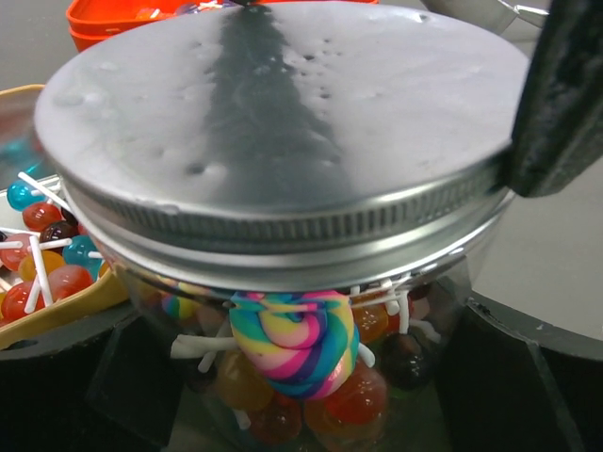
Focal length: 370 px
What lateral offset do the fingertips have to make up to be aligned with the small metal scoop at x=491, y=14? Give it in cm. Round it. Should be 15 cm to the right.
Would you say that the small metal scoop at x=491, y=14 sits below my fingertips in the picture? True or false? False.
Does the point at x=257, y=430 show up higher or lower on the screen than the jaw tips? In the picture, the point at x=257, y=430 appears lower than the jaw tips.
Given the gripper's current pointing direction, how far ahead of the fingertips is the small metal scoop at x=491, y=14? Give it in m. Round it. 0.25 m more.
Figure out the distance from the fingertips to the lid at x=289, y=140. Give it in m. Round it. Approximately 0.10 m.
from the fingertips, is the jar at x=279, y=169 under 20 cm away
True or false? True
